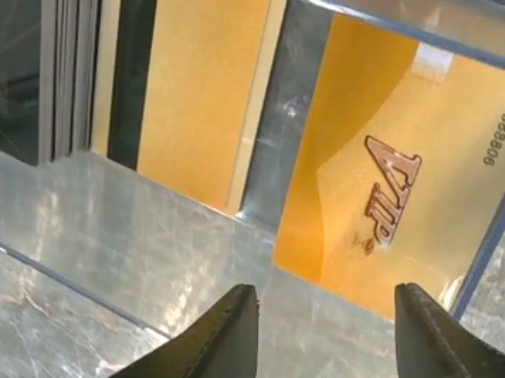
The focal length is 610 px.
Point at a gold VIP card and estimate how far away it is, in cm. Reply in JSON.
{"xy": [429, 123], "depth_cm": 15.3}
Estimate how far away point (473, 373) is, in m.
0.089
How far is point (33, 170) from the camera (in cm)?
23.9
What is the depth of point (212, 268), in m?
0.224
